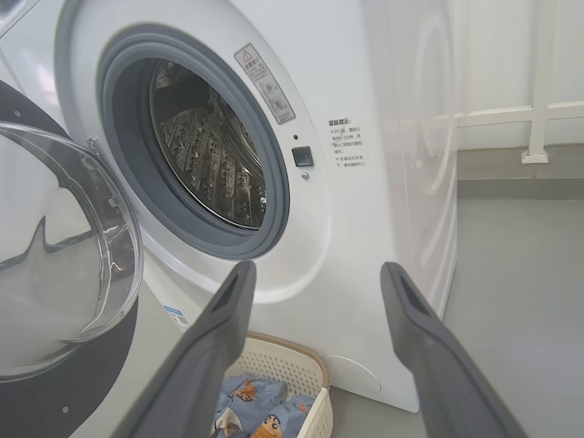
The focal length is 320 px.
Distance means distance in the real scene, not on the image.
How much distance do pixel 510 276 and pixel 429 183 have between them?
1.461 feet

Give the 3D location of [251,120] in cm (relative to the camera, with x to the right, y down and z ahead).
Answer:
(-4.5, -10.9, 36.5)

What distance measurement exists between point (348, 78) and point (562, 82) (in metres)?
1.014

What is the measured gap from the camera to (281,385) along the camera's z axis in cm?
58.5

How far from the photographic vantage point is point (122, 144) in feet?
1.741

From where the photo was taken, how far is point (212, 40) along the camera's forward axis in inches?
13.50

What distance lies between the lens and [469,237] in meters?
0.870

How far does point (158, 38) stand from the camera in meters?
0.375

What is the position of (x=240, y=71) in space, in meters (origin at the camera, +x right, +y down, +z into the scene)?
(-0.054, -0.153, 0.345)

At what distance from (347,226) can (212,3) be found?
0.256 meters

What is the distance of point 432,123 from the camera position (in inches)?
17.43

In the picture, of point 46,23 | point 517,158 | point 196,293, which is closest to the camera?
point 46,23

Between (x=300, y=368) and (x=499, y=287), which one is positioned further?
(x=499, y=287)

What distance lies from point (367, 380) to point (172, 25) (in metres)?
0.555

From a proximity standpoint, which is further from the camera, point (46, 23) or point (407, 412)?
point (407, 412)

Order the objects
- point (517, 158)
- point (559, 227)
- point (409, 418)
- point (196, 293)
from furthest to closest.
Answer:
point (517, 158) → point (559, 227) → point (196, 293) → point (409, 418)

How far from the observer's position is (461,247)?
84.5 centimetres

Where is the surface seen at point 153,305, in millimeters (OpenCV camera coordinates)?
(-439, 275, 1004)

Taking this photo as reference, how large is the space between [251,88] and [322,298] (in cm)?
27.8

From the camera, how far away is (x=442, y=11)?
46.2cm

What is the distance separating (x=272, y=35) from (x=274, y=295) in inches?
14.19

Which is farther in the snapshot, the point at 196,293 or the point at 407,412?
the point at 196,293

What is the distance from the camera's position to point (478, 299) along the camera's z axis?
677 mm
